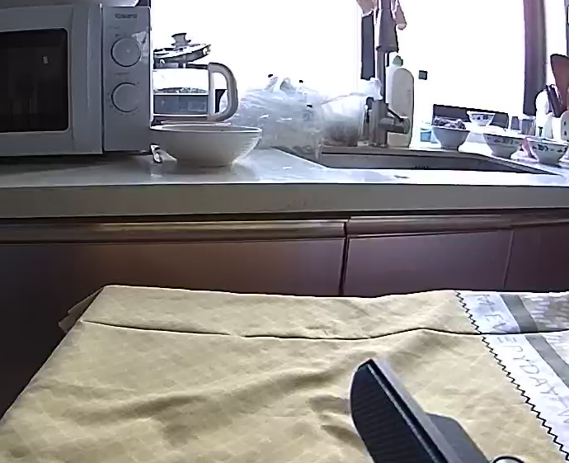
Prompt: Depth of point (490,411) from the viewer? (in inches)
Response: About 12.9in.

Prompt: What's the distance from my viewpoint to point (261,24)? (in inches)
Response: About 50.5in.

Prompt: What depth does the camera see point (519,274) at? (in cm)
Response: About 85.8cm.

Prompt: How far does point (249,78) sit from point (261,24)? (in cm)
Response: About 17.7cm.

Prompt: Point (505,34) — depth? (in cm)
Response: About 158.3cm.

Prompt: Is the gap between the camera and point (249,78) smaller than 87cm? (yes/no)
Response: No.

